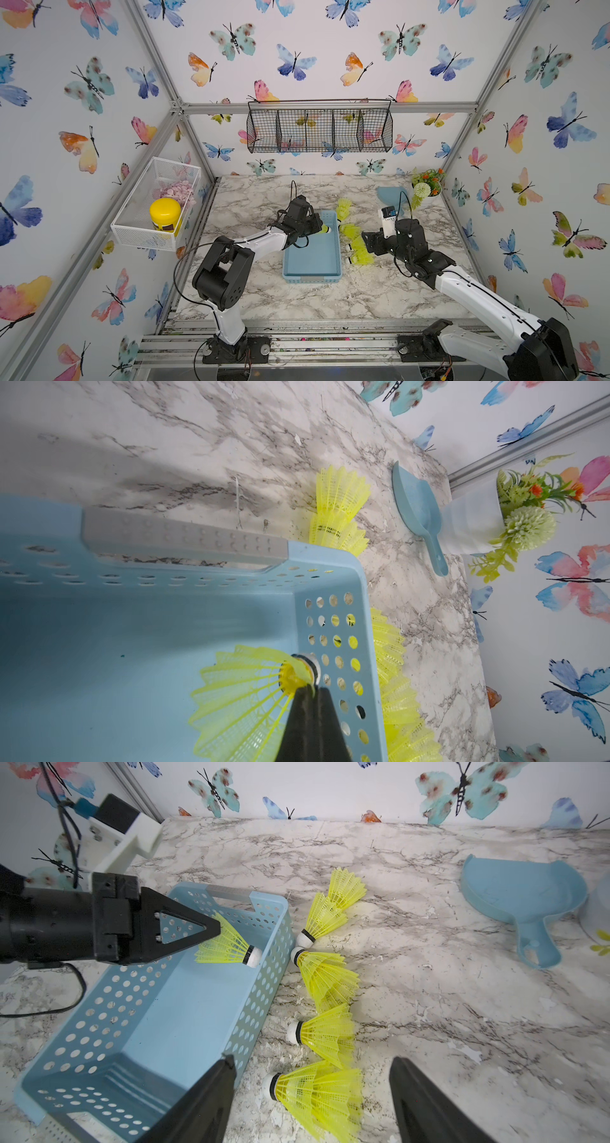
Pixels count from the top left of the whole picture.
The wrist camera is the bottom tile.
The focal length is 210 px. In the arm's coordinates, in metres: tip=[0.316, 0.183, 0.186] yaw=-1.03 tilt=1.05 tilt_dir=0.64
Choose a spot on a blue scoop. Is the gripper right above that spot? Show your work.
Blue scoop: pixel (521, 894)
Where the gripper would land: (330, 1088)
Offset right in the picture ≈ 0.289 m
Offset up in the picture ≈ 0.229 m
Picture right, in the arm's axes = (cos(yaw), sin(yaw)) = (cos(-1.03), sin(-1.03)) = (0.515, -0.857)
Picture up, in the arm's axes = (-sin(yaw), cos(yaw)) = (0.857, 0.515)
Move = offset right * picture right + offset up * picture up = 0.289 * (0.515, -0.857) + 0.229 * (0.857, 0.515) = (0.345, -0.130) m
Target = tip + move = (0.316, 0.183) + (0.345, -0.130) = (0.661, 0.053) m
Length of the move = sqrt(0.345^2 + (-0.130)^2) = 0.369 m
Lined up (within 0.02 m)? 0.369 >= 0.02, so no
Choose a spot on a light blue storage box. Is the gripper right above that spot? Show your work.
Light blue storage box: pixel (264, 973)
Where the gripper would land: (330, 1088)
Offset right in the picture ≈ -0.073 m
Offset up in the picture ≈ 0.110 m
Picture right, in the arm's axes = (cos(yaw), sin(yaw)) = (cos(-1.03), sin(-1.03)) = (0.515, -0.857)
Picture up, in the arm's axes = (-sin(yaw), cos(yaw)) = (0.857, 0.515)
Move = offset right * picture right + offset up * picture up = -0.073 * (0.515, -0.857) + 0.110 * (0.857, 0.515) = (0.057, 0.119) m
Target = tip + move = (0.316, 0.183) + (0.057, 0.119) = (0.373, 0.302) m
Length of the move = sqrt(0.057^2 + 0.119^2) = 0.132 m
Lined up (within 0.02 m)? 0.132 >= 0.02, so no
